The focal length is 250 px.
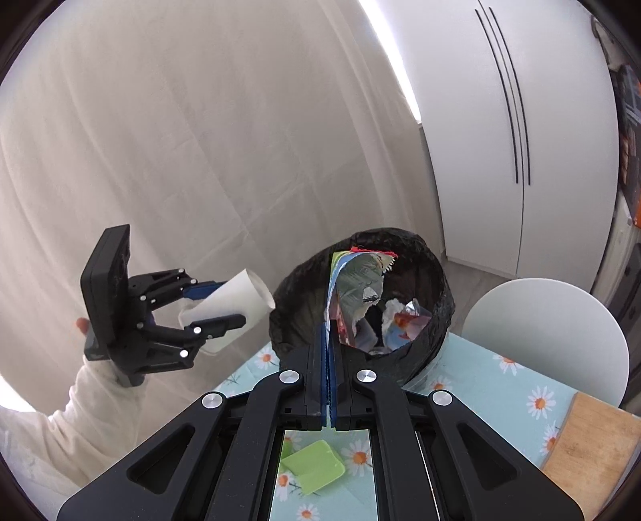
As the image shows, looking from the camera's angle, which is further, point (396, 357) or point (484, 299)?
point (484, 299)

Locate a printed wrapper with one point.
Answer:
(356,289)

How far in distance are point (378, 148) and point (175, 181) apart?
2.405 feet

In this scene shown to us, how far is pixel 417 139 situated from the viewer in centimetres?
102.3

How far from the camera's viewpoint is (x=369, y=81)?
0.76m

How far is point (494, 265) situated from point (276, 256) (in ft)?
4.03

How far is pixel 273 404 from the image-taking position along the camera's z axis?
0.213ft

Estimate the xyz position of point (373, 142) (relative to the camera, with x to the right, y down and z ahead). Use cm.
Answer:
(20.6, -47.5, 84.8)

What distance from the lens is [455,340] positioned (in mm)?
369

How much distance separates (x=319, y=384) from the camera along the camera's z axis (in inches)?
3.10

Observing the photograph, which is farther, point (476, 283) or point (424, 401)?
point (476, 283)

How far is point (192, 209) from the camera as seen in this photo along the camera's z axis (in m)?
0.56

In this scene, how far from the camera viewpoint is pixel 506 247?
1041mm

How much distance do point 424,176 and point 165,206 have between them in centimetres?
114.6

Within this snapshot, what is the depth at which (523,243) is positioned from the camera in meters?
0.93

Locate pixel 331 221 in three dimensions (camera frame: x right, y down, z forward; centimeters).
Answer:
(4.1, -15.4, 83.6)

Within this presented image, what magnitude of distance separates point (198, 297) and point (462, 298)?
4.520ft

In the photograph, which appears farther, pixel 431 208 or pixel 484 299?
pixel 431 208
